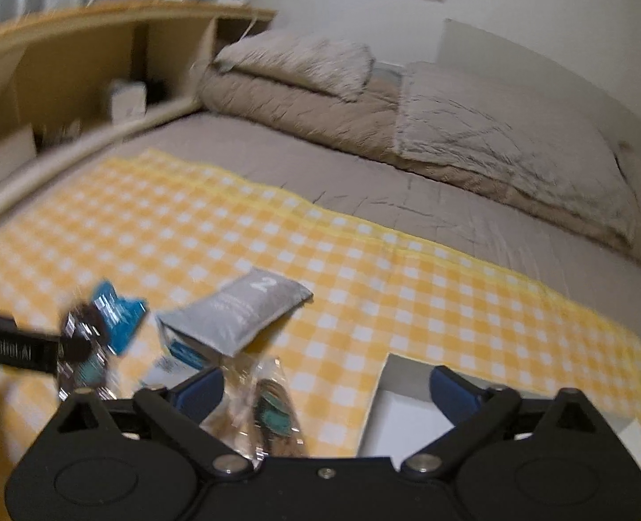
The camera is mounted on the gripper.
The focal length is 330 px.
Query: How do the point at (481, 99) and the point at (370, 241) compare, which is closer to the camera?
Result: the point at (370, 241)
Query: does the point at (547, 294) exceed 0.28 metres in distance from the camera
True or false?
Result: true
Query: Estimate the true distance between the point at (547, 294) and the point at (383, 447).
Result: 0.367 metres
